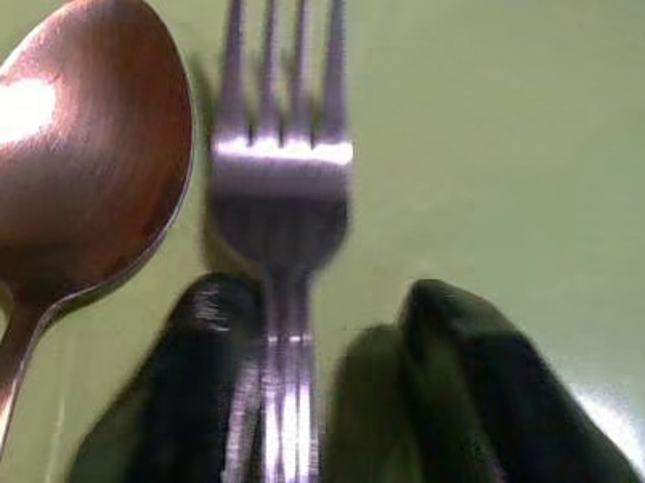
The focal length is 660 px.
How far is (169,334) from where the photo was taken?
0.077 meters

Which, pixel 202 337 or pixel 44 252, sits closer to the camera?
pixel 202 337

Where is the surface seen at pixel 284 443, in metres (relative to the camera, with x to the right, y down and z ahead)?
(-0.005, 0.027, 0.087)

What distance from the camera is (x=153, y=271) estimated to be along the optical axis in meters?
0.106

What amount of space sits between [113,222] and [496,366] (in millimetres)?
64

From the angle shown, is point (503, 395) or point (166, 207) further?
point (166, 207)

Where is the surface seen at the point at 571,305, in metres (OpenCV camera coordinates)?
(0.041, 0.011, 0.111)

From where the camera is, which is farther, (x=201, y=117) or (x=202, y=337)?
(x=201, y=117)

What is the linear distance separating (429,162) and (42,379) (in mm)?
74

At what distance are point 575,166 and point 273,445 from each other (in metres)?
0.075

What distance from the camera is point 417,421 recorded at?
0.287 ft

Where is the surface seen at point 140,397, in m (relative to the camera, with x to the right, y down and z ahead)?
(-0.019, 0.016, 0.068)

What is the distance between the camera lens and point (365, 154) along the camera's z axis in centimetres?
11.7

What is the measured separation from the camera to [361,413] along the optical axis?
0.100m

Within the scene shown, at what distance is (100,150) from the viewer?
10.9cm

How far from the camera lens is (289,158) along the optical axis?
0.114m

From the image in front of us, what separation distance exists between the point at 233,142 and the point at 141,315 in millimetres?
34

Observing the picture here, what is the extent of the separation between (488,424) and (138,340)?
56 millimetres

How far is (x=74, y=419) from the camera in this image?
0.094 m

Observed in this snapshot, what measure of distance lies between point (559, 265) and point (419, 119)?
0.035 metres

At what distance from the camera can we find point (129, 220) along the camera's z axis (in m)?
0.105
